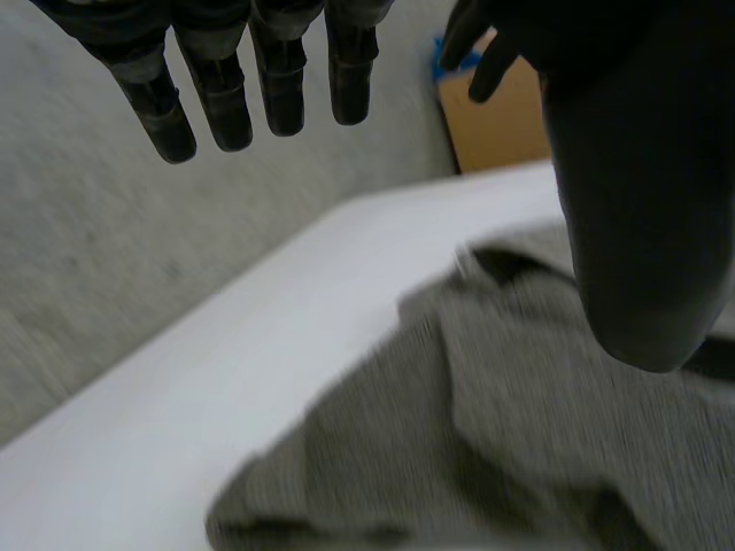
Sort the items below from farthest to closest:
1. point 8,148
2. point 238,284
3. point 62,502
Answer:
point 238,284
point 8,148
point 62,502

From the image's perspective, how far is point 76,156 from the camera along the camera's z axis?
1.961ft

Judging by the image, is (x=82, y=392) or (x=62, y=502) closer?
(x=62, y=502)

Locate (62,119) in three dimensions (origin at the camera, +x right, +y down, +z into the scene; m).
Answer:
(-0.402, -0.210, 0.587)

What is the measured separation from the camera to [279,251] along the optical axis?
0.845 m

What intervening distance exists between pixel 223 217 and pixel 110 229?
0.187 meters

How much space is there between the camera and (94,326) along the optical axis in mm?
607

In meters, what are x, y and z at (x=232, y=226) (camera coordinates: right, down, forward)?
(-0.238, -0.092, 0.789)

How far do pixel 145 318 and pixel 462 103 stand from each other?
106.3cm

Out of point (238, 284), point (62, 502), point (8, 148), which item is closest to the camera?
point (62, 502)

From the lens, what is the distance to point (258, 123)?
0.843m

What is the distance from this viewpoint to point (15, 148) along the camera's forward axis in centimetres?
54.6

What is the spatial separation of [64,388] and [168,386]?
17.1 cm

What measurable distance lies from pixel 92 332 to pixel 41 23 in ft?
1.324

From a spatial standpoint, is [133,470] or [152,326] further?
[152,326]

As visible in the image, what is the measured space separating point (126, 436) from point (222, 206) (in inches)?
16.94

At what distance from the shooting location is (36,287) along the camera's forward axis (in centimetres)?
55.8

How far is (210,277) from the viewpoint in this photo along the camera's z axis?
75.0 centimetres

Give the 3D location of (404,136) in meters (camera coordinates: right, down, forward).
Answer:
(0.099, -0.395, 1.239)

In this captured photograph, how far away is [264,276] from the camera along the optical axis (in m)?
0.760

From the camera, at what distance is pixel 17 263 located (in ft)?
1.782

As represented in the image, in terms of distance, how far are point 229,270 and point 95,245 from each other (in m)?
0.215
